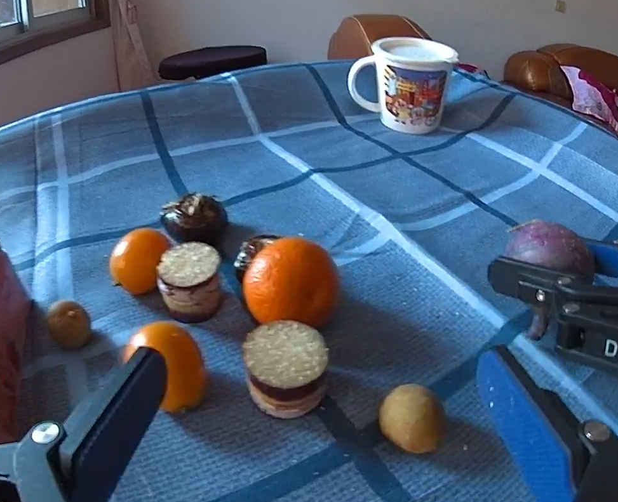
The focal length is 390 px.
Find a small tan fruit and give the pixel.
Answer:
[411, 418]

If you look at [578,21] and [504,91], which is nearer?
[504,91]

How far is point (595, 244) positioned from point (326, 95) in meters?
0.358

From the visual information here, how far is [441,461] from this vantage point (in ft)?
0.448

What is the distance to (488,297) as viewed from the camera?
207mm

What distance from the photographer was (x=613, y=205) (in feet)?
0.917

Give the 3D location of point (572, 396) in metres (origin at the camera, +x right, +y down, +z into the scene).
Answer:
(0.129, 0.073, 0.150)

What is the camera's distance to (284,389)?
13.9cm

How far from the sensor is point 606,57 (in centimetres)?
188.4

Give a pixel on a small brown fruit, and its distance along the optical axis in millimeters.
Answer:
[68,323], 172 millimeters

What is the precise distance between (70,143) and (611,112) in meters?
2.501

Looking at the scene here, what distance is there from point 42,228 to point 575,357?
0.351m

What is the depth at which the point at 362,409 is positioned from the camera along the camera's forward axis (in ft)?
0.523

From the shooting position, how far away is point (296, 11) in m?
2.087

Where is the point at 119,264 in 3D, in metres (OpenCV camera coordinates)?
(-0.107, 0.008, 0.202)

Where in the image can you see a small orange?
(170, 365)

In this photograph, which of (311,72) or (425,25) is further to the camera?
(425,25)

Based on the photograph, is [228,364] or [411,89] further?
[411,89]

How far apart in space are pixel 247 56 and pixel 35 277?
1.910 meters

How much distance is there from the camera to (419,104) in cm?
39.9
